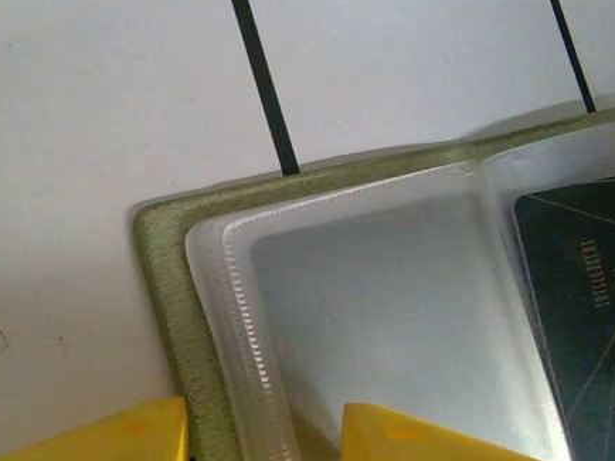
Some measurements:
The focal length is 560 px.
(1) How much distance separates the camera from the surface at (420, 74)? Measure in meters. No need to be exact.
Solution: 0.13 m
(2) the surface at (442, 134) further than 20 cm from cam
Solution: no
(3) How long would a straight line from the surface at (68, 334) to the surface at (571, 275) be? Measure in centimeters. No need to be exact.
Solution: 10 cm
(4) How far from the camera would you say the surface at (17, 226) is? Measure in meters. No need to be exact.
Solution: 0.09 m
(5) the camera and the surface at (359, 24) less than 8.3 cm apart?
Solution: no
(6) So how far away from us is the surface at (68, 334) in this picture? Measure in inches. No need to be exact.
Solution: 3 in
